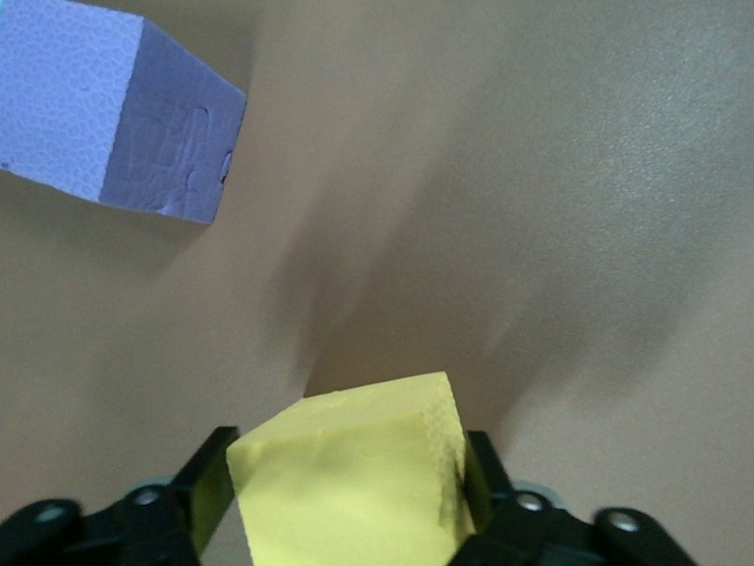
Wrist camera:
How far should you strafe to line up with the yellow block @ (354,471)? 0.3 centimeters right
